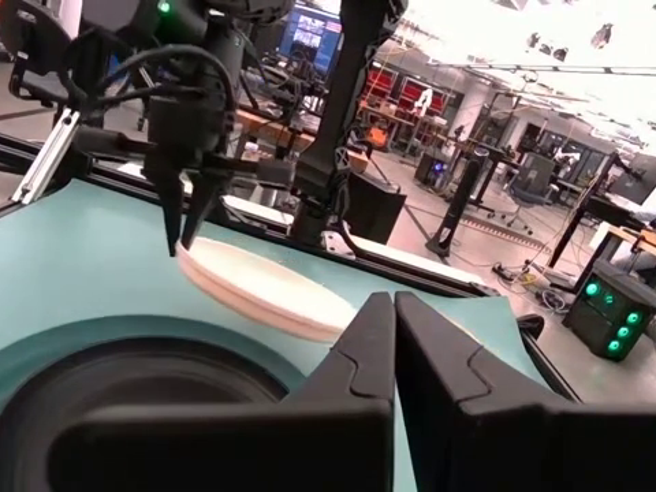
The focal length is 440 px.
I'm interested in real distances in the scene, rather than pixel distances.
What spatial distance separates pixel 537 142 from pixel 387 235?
9.208 ft

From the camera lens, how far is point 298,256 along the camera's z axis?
69.7cm

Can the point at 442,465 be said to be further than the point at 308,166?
No

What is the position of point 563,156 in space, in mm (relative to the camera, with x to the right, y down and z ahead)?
(2531, -961, 4636)

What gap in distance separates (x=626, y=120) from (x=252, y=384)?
5.280 meters

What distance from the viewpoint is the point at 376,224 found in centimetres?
289.6

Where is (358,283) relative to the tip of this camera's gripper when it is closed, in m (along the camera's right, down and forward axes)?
(0.033, 0.039, 0.569)

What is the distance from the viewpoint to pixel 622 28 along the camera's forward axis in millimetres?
4251

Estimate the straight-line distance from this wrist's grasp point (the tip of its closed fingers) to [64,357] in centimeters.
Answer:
28.2

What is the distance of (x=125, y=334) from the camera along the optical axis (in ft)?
1.136

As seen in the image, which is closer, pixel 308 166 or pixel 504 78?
pixel 308 166

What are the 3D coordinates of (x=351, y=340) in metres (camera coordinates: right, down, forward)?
(0.004, 0.017, 0.077)

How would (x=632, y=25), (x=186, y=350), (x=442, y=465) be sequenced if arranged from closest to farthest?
1. (x=442, y=465)
2. (x=186, y=350)
3. (x=632, y=25)

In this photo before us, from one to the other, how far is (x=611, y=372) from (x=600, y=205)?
1.399 m

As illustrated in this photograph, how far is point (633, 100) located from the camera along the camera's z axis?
4.312 metres

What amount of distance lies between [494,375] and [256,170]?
33.6 cm

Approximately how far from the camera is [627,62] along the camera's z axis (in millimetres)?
4287

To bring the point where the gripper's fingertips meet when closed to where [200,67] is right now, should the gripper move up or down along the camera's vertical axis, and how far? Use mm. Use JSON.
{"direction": "up", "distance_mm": 160}

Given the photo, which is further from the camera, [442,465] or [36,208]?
[36,208]

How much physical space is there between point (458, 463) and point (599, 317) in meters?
3.648

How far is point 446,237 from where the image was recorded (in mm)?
3743

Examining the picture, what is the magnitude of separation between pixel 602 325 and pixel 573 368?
24.16 inches

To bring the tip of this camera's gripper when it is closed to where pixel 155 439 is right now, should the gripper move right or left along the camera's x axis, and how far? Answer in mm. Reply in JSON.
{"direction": "left", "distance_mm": 28}

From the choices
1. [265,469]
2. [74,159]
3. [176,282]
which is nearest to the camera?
[265,469]

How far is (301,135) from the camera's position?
6.786 feet

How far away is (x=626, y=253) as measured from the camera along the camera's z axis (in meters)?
3.415

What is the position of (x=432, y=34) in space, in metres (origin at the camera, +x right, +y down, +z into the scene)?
(1.156, -2.332, 4.820)
